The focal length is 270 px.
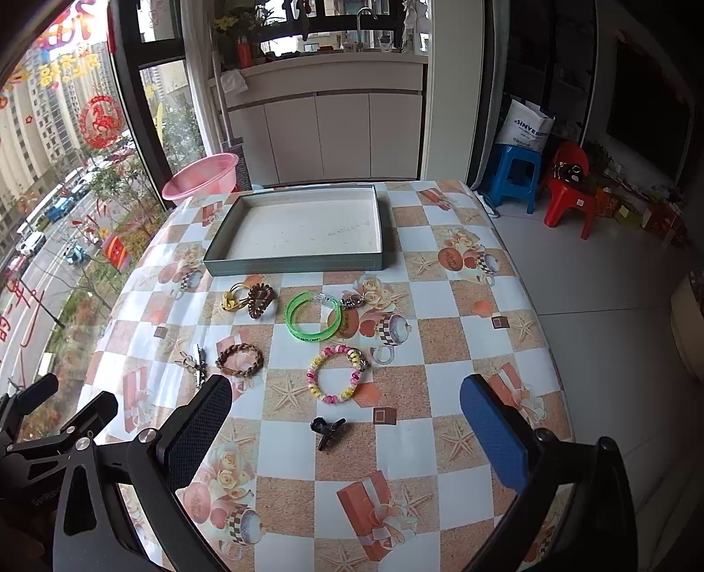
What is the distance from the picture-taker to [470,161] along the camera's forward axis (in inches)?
50.40

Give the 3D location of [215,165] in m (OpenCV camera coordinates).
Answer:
(-0.655, -0.684, 1.138)

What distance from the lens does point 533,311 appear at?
1.112ft

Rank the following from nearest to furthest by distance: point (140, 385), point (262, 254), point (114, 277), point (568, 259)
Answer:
point (140, 385) < point (262, 254) < point (114, 277) < point (568, 259)

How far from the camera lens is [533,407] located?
0.254 meters

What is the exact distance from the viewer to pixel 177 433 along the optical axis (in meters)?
0.067

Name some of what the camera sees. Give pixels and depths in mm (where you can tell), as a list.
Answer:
- pink-yellow bead bracelet (338, 381)
- green bangle (313, 317)
- empty grey-green tray (299, 263): 401 mm
- braided brown bracelet (240, 361)

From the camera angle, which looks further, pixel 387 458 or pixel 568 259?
pixel 568 259

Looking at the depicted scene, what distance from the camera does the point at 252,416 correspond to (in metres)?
0.282

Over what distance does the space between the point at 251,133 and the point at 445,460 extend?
1.694 m

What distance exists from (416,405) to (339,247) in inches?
10.88

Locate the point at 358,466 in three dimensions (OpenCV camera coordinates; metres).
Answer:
(0.014, 0.173, 0.244)

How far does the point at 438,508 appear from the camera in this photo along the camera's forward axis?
0.675 feet

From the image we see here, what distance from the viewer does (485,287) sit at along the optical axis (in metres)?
0.373

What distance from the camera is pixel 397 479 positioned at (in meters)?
0.232

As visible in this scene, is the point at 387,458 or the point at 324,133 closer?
the point at 387,458

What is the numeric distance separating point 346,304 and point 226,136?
1476 millimetres

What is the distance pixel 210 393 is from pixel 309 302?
0.957 feet
